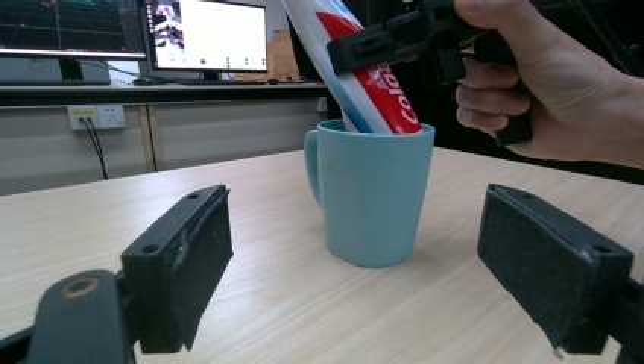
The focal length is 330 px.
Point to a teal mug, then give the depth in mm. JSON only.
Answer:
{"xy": [371, 196], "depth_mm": 225}

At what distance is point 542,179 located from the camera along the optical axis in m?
0.47

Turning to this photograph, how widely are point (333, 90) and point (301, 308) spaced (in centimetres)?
15.0

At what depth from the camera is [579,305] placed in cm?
6.2

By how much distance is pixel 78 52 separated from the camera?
140.2 centimetres

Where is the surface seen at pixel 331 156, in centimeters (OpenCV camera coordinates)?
(0.7, -1.7, 22.6)

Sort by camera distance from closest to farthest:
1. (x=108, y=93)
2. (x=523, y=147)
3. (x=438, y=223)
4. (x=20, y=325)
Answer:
(x=20, y=325) → (x=523, y=147) → (x=438, y=223) → (x=108, y=93)

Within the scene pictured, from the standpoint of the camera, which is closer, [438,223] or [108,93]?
[438,223]

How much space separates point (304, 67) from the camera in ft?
5.64

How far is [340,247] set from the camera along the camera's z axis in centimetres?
25.2

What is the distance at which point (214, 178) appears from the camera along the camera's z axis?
18.00 inches

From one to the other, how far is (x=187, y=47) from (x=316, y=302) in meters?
1.72

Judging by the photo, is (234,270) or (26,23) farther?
(26,23)

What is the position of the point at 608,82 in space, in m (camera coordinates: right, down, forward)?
(0.162, -0.057, 0.186)

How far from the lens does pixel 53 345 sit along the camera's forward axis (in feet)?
0.15

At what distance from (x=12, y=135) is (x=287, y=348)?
134.9 cm

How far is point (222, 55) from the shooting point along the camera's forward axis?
1.71 m

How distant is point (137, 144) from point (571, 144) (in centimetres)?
143.8
